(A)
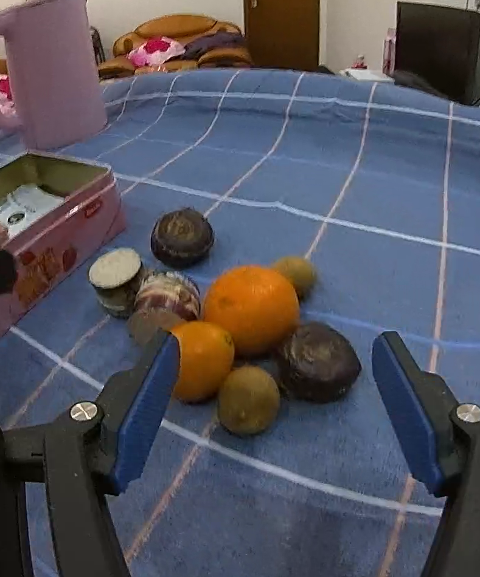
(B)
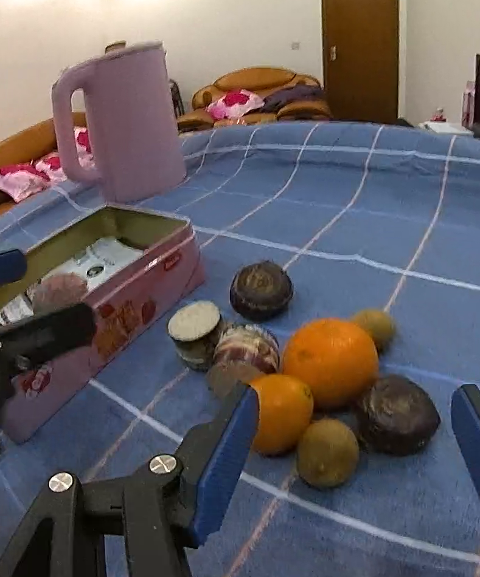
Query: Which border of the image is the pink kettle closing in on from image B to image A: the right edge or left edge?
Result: left edge
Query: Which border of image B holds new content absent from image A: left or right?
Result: left
